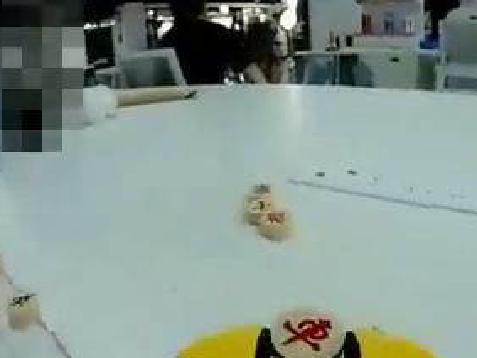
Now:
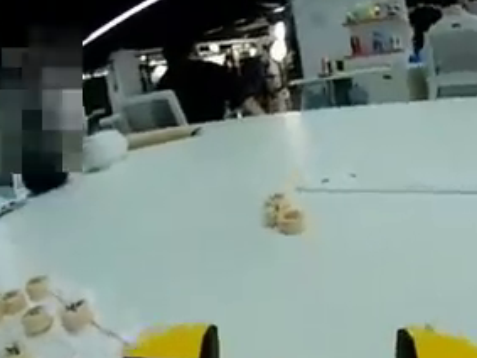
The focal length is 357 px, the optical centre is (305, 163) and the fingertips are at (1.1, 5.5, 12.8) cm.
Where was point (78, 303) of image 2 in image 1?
[25, 296]
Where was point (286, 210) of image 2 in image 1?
[271, 210]
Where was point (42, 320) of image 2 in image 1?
out of view
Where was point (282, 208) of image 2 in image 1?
[267, 206]
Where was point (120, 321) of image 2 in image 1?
[65, 326]
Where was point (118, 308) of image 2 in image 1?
[69, 308]
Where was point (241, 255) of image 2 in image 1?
[214, 257]
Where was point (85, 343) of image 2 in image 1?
[27, 348]
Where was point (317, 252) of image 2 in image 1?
[302, 269]
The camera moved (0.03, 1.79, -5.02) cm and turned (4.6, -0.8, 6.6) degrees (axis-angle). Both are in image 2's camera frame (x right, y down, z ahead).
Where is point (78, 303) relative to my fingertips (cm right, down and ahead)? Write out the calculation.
Match in image 1: (25, 296)
Lens distortion: too large to triangulate
Depth by eye ≈ 21.7 cm
Right of the camera ≈ -17.4 cm
Down from the camera ≈ 10.7 cm
Offset = (right, down, depth) − fingertips = (-17.4, 10.7, 21.7) − (1.1, 5.5, 12.8) = (-18.5, 5.2, 8.9) cm
Between the fingers? no
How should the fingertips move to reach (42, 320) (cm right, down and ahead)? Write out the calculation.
Match in image 1: out of view, so can't triangulate
Depth by eye ≈ 20.0 cm
Right of the camera ≈ -20.3 cm
Down from the camera ≈ 12.1 cm
Offset = (right, down, depth) − fingertips = (-20.3, 12.1, 20.0) − (1.1, 5.5, 12.8) = (-21.4, 6.6, 7.2) cm
Between the fingers? no
